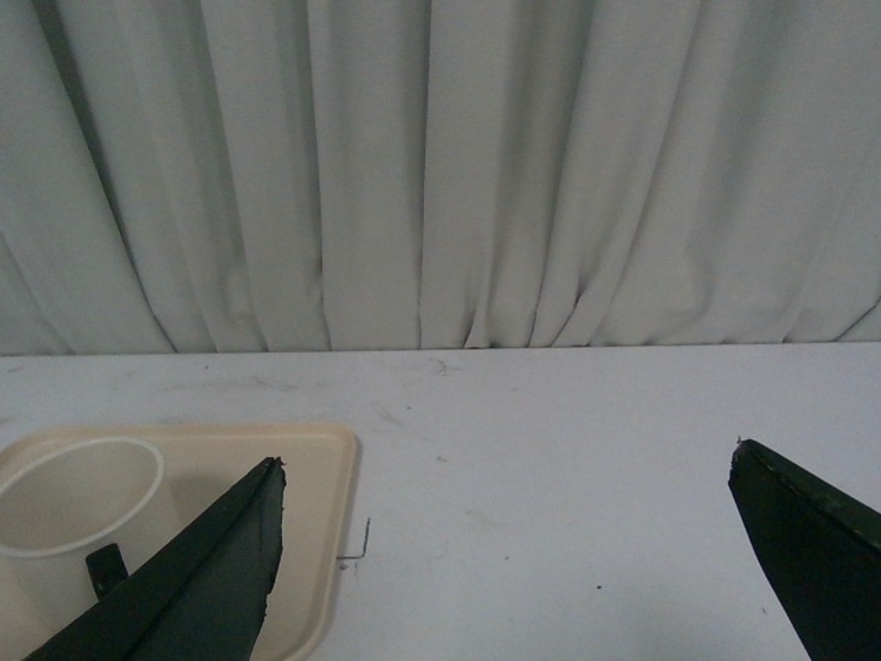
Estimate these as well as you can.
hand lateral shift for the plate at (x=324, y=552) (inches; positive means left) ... 3.6
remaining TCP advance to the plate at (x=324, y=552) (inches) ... 7.2
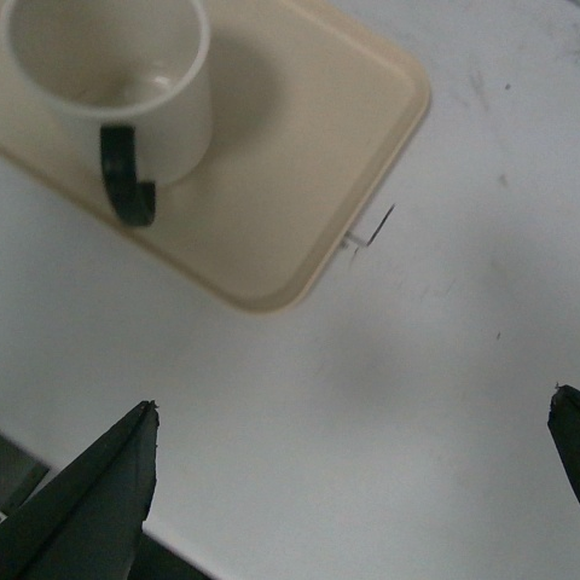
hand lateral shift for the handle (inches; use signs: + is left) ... 3.5
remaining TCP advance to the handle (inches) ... 6.0
